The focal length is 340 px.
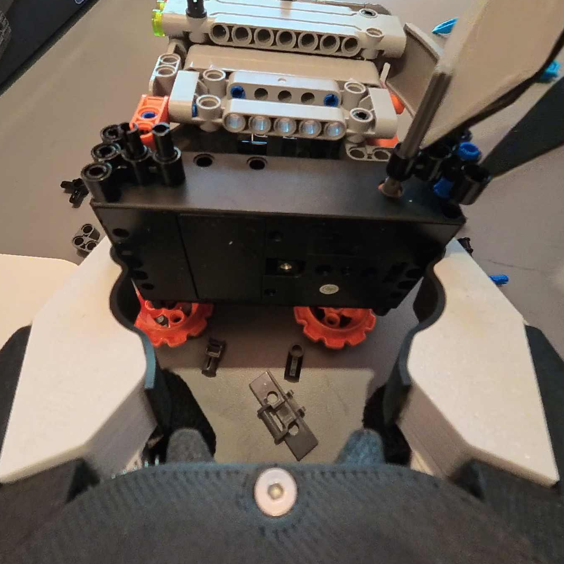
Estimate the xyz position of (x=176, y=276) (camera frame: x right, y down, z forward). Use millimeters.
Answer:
(-38, -3, 120)

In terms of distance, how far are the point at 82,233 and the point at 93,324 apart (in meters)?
0.124

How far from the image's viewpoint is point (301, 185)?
9.8 cm

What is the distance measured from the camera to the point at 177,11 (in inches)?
4.36

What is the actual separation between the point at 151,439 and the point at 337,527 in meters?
0.121

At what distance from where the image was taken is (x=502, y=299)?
9.2 cm

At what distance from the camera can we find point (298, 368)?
0.543ft

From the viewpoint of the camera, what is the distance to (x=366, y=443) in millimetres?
61

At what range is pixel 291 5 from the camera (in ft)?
0.400

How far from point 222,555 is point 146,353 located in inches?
1.66

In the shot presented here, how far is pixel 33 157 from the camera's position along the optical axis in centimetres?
20.8

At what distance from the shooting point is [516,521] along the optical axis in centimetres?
5.3

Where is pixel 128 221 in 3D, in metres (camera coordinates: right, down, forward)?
(-0.043, -0.018, 0.094)

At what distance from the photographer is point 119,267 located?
102 millimetres

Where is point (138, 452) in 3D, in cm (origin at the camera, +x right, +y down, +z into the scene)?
(-3.0, 3.5, 7.4)

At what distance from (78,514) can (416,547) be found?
46mm
